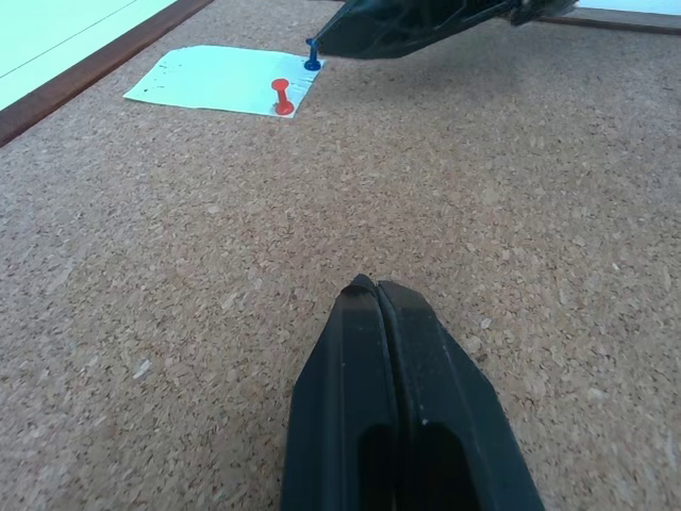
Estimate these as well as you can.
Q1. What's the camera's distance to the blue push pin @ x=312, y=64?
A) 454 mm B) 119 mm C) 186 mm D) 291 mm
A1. C

